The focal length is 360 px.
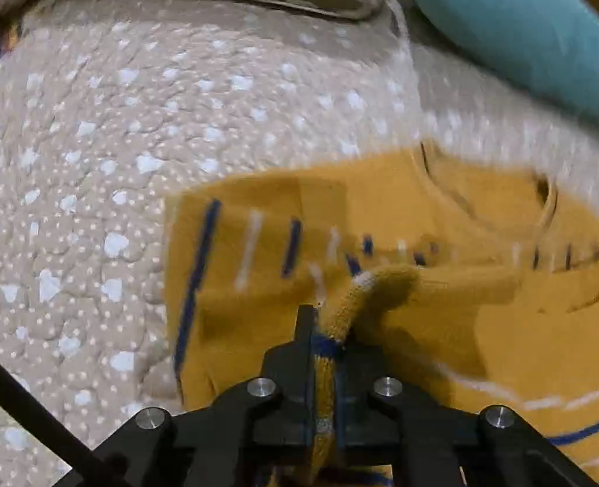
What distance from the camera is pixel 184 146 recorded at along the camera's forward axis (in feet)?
0.729

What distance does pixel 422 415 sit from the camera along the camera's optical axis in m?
0.068

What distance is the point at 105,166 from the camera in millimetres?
202

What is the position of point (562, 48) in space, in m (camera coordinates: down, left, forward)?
(-0.219, -0.296, 0.281)

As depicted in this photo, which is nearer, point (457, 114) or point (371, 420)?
point (371, 420)

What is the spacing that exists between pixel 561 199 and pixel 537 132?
10.5cm

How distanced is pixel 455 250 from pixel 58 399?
0.237 meters

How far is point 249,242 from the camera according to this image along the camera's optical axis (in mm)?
176

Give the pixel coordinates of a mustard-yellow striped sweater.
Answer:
(491, 333)

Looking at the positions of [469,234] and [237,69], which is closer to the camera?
[469,234]

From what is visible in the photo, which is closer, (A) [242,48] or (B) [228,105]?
(B) [228,105]

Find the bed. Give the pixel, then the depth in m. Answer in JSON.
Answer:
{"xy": [106, 158], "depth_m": 0.205}

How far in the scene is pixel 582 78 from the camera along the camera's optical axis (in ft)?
0.982

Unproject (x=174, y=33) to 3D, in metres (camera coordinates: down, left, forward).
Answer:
(-0.192, 0.120, 0.279)

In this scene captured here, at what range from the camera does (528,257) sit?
0.178m

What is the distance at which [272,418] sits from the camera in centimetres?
7.4

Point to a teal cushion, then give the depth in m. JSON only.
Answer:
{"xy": [520, 24], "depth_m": 0.270}

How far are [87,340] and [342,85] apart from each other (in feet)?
0.878

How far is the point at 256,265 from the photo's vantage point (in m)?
0.174

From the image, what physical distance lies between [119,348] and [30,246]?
0.084m
